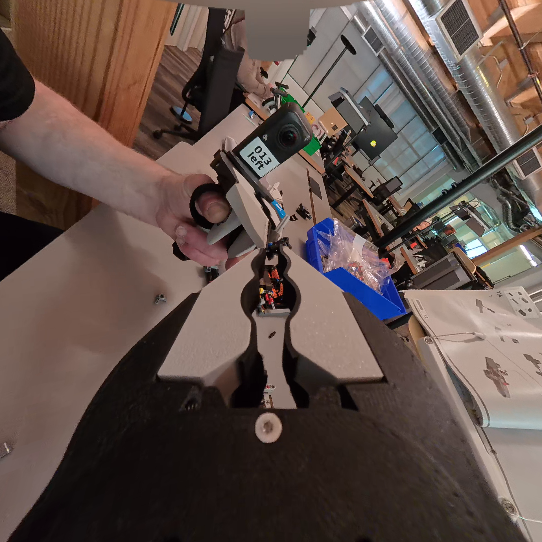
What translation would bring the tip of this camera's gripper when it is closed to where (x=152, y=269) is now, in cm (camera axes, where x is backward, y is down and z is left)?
(-17.7, 1.3, 17.3)

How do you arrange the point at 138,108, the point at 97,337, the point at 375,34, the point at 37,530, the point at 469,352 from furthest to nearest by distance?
the point at 375,34, the point at 138,108, the point at 469,352, the point at 97,337, the point at 37,530

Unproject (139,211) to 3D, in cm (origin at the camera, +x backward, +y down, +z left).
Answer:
(-27.1, -7.1, 15.7)

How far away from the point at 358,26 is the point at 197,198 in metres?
7.420

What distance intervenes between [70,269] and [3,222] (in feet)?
0.848

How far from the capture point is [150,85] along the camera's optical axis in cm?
56.2

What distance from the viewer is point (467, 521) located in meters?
0.038

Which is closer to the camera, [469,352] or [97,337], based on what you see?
[97,337]

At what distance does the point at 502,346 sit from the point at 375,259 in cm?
37.0

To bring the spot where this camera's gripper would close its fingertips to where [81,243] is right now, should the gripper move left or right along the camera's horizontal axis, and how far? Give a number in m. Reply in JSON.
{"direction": "left", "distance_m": 0.240}

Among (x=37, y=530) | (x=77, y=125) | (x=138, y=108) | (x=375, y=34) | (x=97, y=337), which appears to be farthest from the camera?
(x=375, y=34)

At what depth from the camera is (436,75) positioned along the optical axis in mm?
4428

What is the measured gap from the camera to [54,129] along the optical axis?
26.3 cm

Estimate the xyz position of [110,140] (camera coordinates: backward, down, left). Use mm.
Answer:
(-282, -162, 199)

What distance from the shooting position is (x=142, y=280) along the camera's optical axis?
0.310 meters

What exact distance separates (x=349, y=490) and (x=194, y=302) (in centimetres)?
7.1

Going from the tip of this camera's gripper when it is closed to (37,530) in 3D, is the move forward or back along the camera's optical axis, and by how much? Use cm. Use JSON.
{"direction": "back", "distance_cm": 11.3}

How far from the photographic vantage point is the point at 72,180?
277 mm

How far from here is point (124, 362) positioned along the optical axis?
6.7cm

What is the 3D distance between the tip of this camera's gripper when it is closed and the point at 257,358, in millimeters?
247

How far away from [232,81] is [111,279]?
115.8 cm

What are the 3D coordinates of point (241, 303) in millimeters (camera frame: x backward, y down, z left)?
(-89, 13, 12)

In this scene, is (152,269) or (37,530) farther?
(152,269)

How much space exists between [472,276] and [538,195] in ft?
21.485

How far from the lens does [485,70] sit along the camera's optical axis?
11.341 feet

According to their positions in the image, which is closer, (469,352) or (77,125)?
(77,125)

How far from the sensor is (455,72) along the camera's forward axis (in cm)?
360.7
